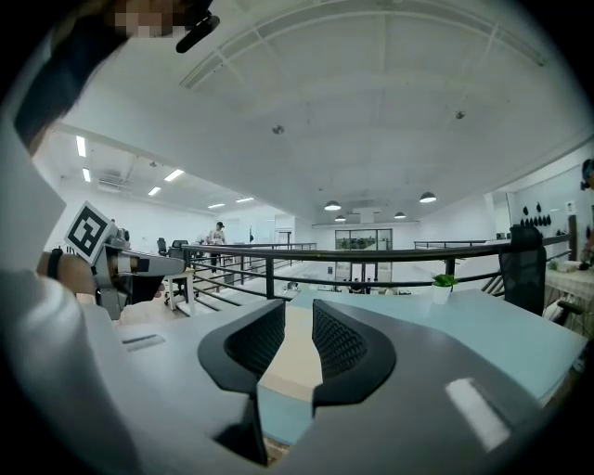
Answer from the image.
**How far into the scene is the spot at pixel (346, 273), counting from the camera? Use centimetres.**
716.7 centimetres

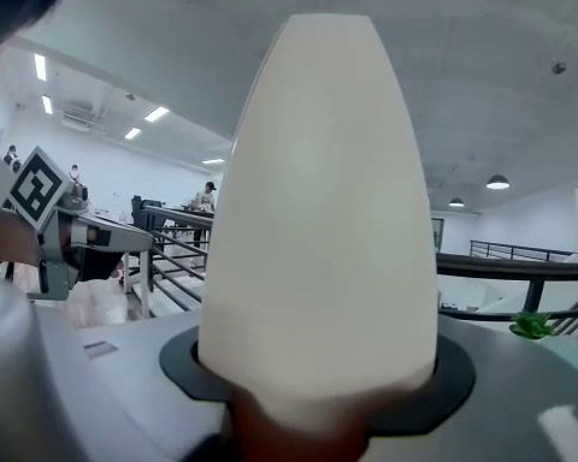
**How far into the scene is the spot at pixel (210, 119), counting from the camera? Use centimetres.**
213.0 centimetres

